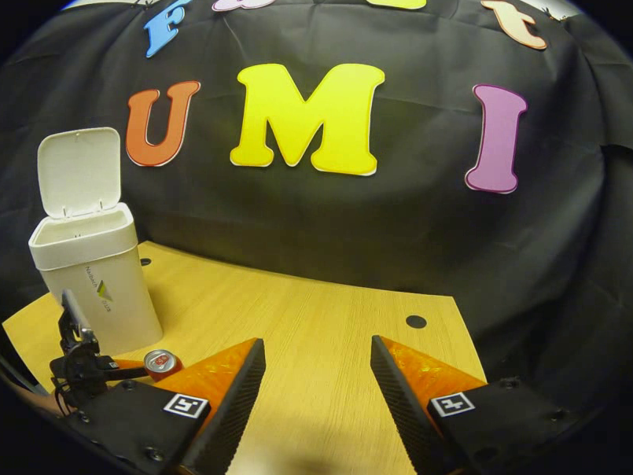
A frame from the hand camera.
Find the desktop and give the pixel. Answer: column 302, row 318
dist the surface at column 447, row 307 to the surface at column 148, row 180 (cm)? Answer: 104.4
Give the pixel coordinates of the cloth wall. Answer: column 364, row 239
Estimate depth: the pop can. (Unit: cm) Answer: 26.7
